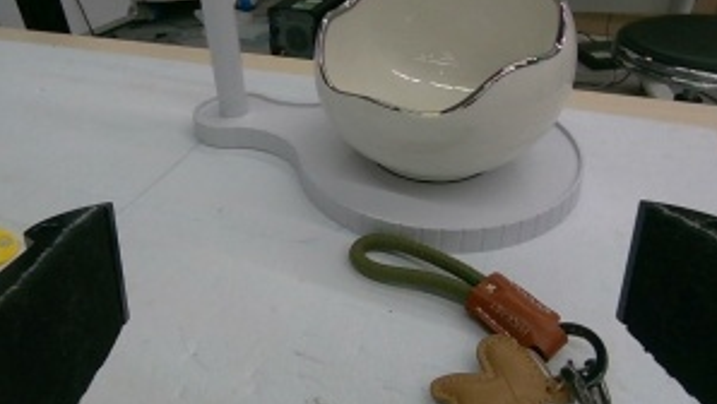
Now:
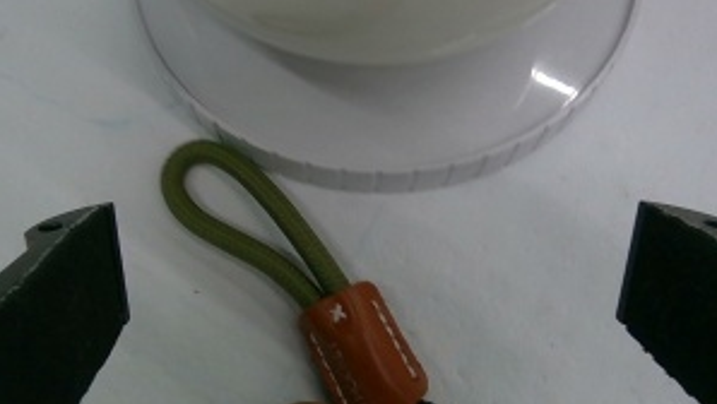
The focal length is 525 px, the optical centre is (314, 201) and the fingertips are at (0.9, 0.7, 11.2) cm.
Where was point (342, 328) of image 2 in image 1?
[498, 291]
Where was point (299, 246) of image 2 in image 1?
[448, 268]
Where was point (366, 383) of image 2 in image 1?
[524, 317]
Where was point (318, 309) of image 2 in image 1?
[476, 290]
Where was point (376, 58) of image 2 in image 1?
[463, 168]
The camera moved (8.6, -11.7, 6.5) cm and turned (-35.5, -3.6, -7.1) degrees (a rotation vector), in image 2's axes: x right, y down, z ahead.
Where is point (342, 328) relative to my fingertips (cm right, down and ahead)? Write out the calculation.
Match in image 1: (498, 291)
Lens distortion: small
With the camera's turn undone = (498, 291) rotated by (35.5, 3.6, 7.1) degrees = (561, -25)
Disparity in y = -25 - 328 = -353 px
Pixels from centre = -25 - 201 = -226 px
Depth = (focal length * move down - pixels from centre * move ahead) / disparity = (525 * (-11.7) - (-226) * 6.5) / (-353) = (-6142.5 - (-1469)) / (-353) = -4673.5 / (-353) = 13.2 cm
Right of the camera = (x - centre x) * depth / focal length = (342 - 314) * 13.2 / 525 = 0.7 cm
Down from the camera = (y - centre y) * depth / focal length = (328 - 201) * 13.2 / 525 = 3.2 cm
From the fingertips = (right, down, depth) - fingertips = (0.7, 3.2, 13.2) - (0.9, 0.7, 11.2) = (-0.2, 2.5, 2.0) cm
Between the fingers? no
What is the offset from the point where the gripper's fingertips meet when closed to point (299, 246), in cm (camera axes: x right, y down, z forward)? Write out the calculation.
Match in image 1: (448, 268)
Lens distortion: small
With the camera's turn undone = (448, 268) rotated by (35.5, 3.6, 7.1) degrees = (514, -60)
Disparity in y = -60 - 246 = -306 px
Pixels from centre = -60 - 201 = -261 px
Depth = (focal length * move down - pixels from centre * move ahead) / disparity = (525 * (-11.7) - (-261) * 6.5) / (-306) = (-6142.5 - (-1696.5)) / (-306) = -4446 / (-306) = 14.5 cm
Right of the camera = (x - centre x) * depth / focal length = (299 - 314) * 14.5 / 525 = -0.4 cm
Down from the camera = (y - centre y) * depth / focal length = (246 - 201) * 14.5 / 525 = 1.2 cm
From the fingertips = (right, down, depth) - fingertips = (-0.4, 1.2, 14.5) - (0.9, 0.7, 11.2) = (-1.3, 0.5, 3.3) cm
Between the fingers? no
